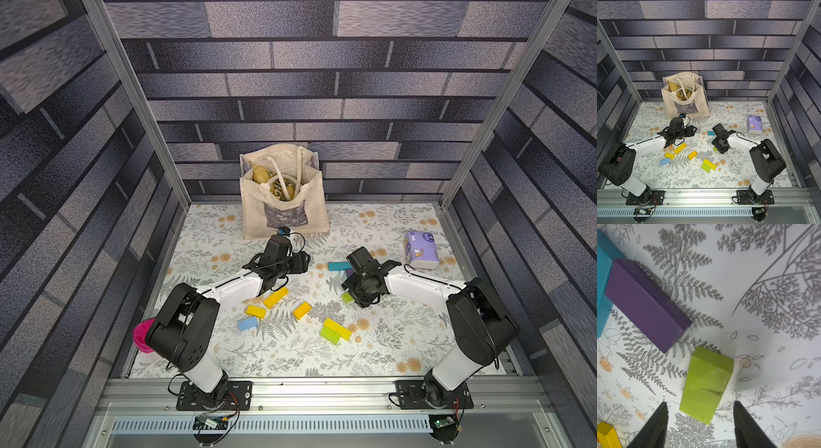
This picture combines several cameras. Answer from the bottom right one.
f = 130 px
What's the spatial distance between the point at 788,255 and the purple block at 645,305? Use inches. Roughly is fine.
around 3 in

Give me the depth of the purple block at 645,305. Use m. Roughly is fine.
around 0.08 m

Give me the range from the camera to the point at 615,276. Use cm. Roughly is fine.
around 8 cm

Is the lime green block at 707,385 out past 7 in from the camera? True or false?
false

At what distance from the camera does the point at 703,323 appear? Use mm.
around 92 mm

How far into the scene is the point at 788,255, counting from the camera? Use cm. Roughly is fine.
around 7 cm

